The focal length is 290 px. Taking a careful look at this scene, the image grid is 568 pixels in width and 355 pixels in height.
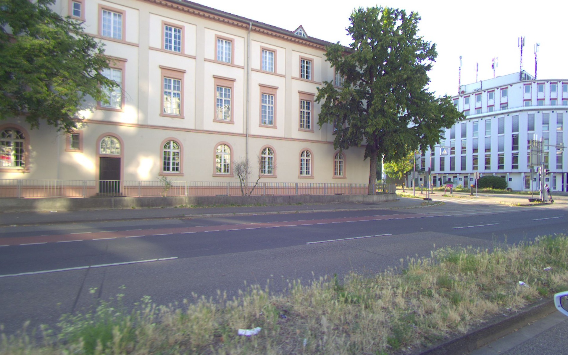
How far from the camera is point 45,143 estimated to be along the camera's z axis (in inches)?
631

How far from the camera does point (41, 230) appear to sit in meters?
8.66

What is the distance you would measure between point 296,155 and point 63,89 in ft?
53.2

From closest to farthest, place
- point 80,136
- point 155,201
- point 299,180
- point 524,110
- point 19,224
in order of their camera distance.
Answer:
point 19,224 → point 155,201 → point 80,136 → point 299,180 → point 524,110

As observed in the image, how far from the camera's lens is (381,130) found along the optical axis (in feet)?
69.5

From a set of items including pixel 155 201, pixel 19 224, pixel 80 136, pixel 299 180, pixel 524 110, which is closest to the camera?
pixel 19 224

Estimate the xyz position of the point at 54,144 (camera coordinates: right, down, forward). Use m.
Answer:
(-12.90, -1.88, 16.21)

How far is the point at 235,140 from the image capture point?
71.0 feet

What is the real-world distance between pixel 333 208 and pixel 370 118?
28.2 ft

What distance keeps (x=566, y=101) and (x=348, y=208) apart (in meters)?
68.2

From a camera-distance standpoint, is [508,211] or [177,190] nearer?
[508,211]

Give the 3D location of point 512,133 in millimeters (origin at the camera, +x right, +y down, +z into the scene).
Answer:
(46166, -9087, 59375)

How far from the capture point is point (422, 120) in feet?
77.7

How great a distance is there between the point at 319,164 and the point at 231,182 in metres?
8.05

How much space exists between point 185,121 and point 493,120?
6618cm

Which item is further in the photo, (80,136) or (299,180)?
(299,180)

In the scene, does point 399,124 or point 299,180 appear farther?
point 299,180

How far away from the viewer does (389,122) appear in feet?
79.1

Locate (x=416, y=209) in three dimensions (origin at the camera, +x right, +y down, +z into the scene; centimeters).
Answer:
(767, 170, 1712)

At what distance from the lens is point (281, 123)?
77.4ft

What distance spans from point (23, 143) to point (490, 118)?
74.8m

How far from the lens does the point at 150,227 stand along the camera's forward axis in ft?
30.6

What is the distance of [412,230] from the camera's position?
906cm
